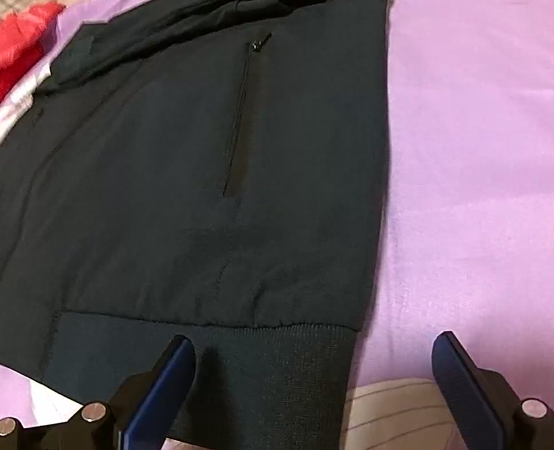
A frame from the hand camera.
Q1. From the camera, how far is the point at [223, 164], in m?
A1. 0.175 meters

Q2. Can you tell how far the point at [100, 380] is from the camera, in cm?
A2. 12.9 centimeters

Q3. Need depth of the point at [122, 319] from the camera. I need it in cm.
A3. 14.2 centimeters

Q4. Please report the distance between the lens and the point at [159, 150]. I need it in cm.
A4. 19.7 centimeters

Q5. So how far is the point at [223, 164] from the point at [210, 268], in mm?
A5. 58 millimeters

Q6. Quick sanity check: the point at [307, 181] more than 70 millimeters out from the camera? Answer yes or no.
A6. yes

